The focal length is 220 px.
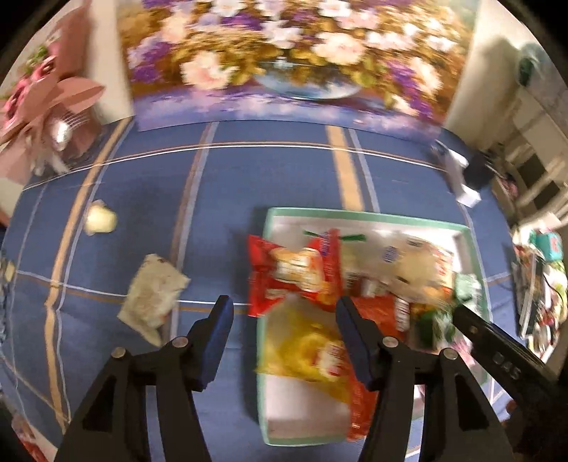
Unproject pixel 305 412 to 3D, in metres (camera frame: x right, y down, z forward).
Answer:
(0.022, 0.165, 0.166)

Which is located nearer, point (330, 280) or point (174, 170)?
point (330, 280)

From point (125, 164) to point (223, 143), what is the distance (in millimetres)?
178

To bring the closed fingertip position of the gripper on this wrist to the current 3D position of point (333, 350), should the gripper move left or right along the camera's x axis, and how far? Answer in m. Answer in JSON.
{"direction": "right", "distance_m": 0.040}

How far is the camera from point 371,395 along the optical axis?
0.142 metres

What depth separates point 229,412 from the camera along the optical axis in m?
0.163

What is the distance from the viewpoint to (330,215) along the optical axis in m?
0.231

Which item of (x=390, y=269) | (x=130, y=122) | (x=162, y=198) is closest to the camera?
(x=390, y=269)

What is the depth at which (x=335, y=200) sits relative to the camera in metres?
0.270

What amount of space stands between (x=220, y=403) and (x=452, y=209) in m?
0.429

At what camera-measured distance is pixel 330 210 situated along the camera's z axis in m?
0.225

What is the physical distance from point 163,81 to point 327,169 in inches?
12.21

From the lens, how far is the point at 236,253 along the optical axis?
23.2cm

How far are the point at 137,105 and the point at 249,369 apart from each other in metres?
0.443

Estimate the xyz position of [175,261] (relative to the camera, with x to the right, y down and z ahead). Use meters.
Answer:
(-0.120, 0.020, 0.223)

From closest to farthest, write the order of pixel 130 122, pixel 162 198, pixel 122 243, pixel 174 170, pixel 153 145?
pixel 122 243 < pixel 162 198 < pixel 174 170 < pixel 153 145 < pixel 130 122

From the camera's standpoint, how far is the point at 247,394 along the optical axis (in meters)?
0.173

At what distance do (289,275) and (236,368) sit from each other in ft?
0.364

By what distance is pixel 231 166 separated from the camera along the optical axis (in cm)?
28.2

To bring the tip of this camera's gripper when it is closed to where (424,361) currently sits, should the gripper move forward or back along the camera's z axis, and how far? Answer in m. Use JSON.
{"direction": "back", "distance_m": 0.071}

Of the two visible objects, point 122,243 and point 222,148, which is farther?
point 222,148

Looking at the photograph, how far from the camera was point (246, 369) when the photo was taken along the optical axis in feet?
0.603

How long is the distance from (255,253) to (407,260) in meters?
0.136

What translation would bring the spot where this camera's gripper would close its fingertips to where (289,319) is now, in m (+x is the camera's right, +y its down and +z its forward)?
(0.005, 0.030, 0.049)

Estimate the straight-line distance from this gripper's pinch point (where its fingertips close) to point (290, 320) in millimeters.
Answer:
57

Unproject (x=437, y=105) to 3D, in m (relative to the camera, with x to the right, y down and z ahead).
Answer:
(0.290, -0.260, 0.269)

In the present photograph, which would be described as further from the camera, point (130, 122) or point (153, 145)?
point (130, 122)
